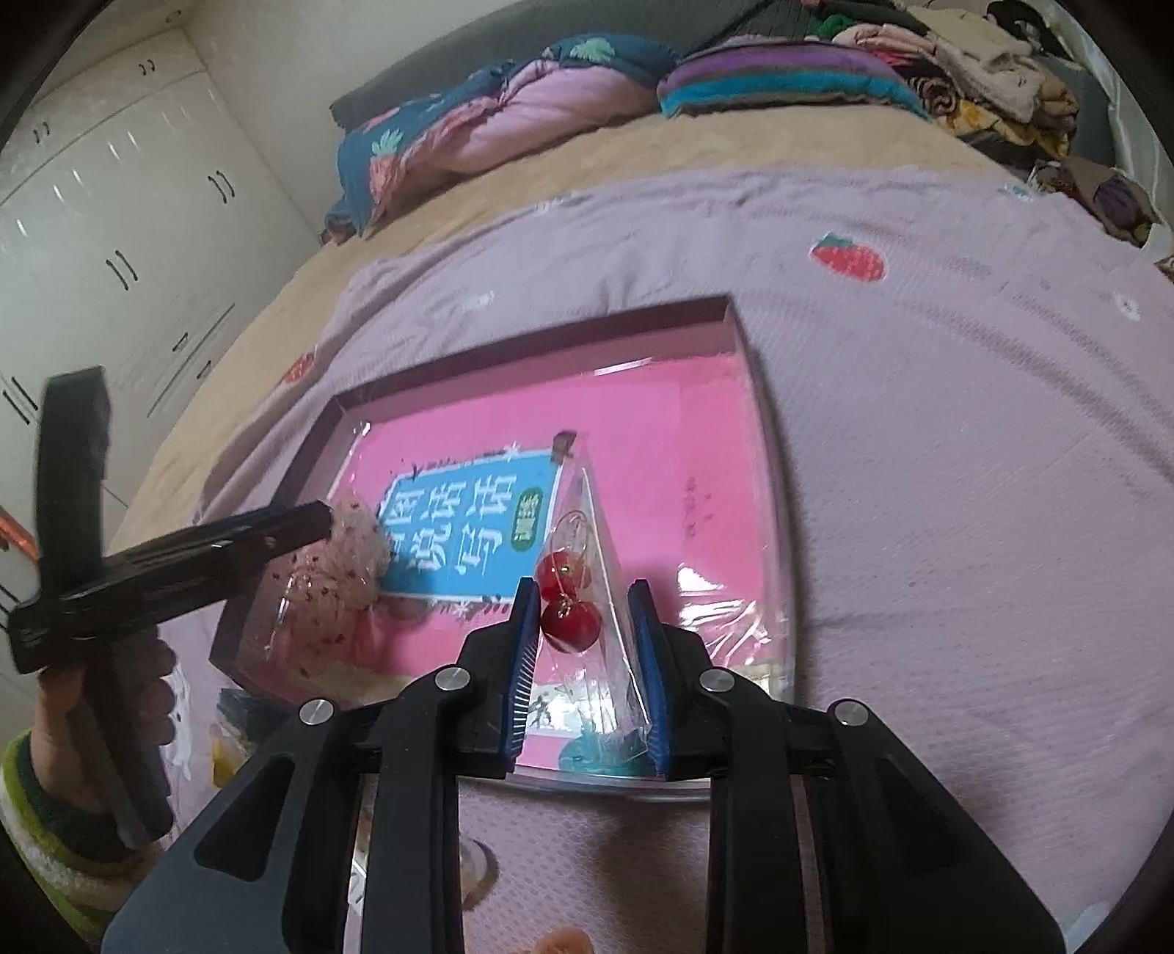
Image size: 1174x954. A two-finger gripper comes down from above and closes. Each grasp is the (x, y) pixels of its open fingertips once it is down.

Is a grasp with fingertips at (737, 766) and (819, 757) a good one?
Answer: No

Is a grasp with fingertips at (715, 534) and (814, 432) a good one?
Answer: Yes

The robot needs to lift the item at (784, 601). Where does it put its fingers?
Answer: [[743, 546], [812, 541]]

